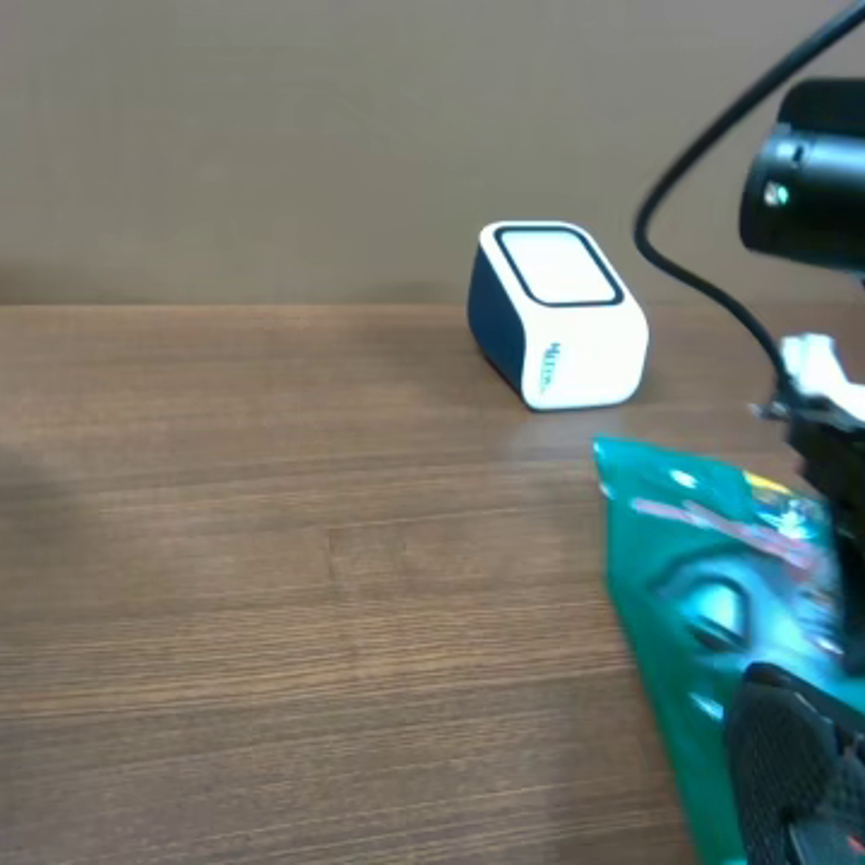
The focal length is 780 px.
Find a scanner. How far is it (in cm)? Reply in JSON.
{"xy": [556, 313], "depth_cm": 48.0}
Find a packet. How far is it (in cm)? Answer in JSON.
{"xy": [714, 599], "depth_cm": 35.2}
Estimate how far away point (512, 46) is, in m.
0.544
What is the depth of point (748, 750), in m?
0.087
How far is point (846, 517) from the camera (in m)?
0.282
